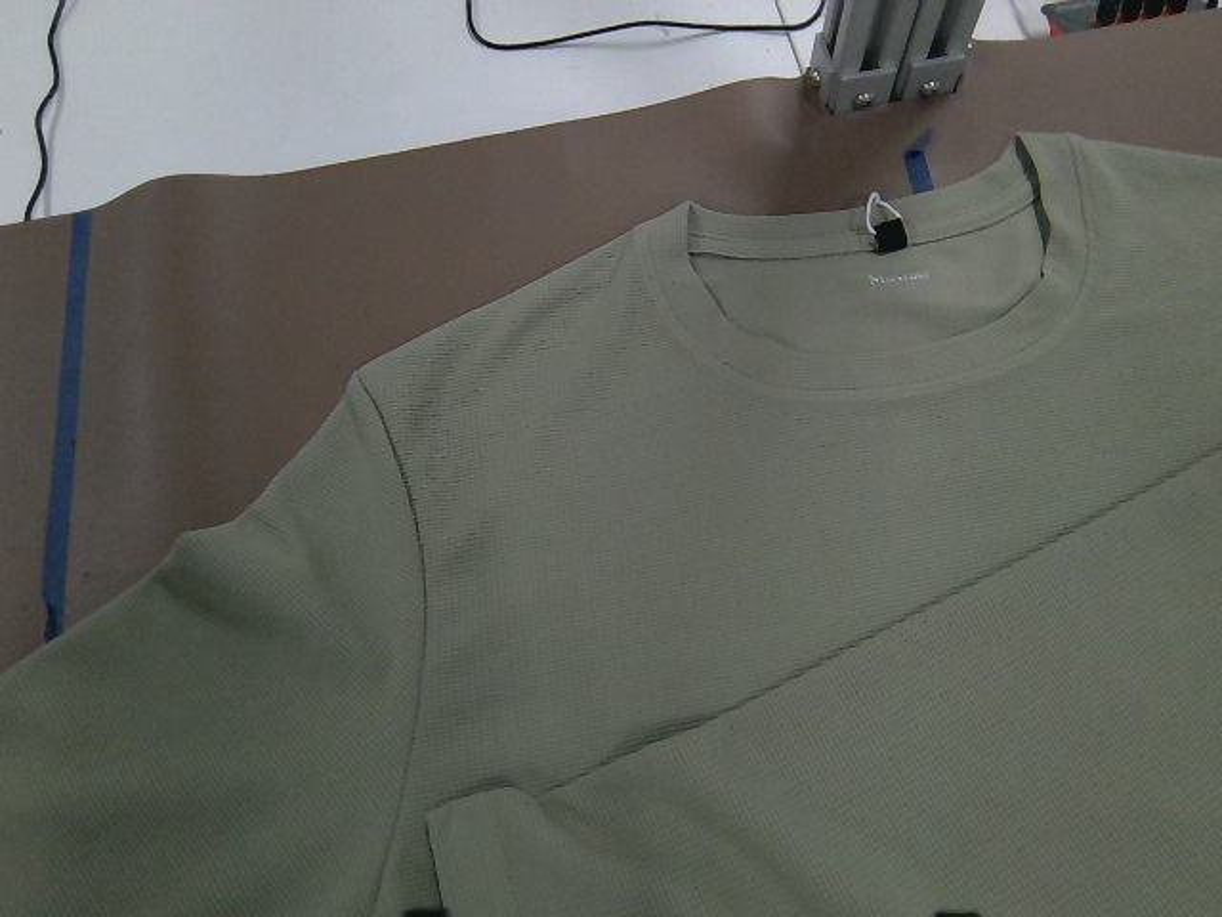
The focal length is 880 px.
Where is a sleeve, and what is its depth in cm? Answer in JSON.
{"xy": [205, 746], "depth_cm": 32.9}
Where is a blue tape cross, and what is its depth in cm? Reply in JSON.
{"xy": [83, 220], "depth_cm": 43.3}
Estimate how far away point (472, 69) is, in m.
0.601
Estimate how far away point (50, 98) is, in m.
0.606
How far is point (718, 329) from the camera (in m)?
0.388
